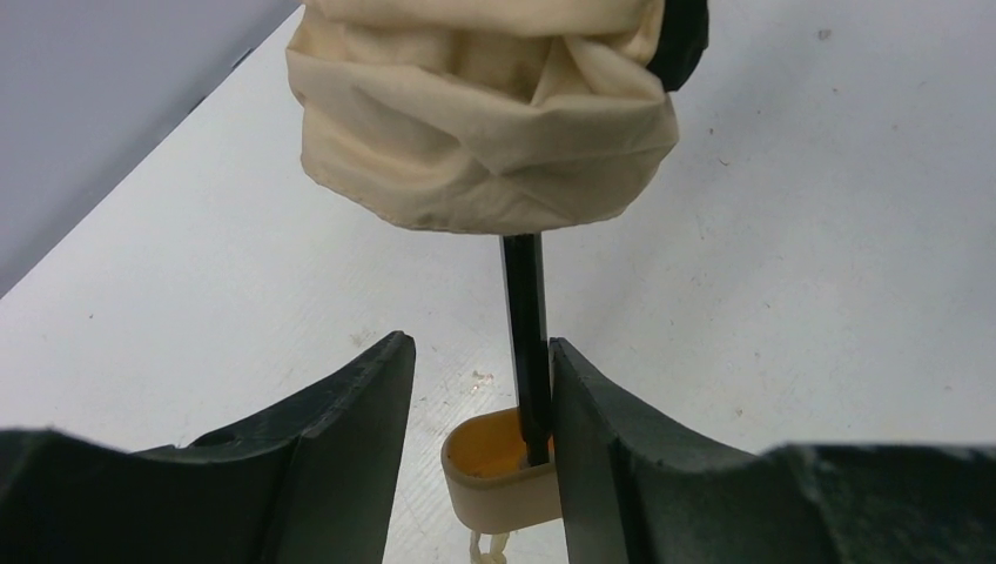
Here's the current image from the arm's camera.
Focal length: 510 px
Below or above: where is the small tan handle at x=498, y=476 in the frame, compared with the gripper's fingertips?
below
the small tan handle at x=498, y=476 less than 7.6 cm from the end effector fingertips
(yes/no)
yes
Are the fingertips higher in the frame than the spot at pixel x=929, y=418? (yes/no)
yes
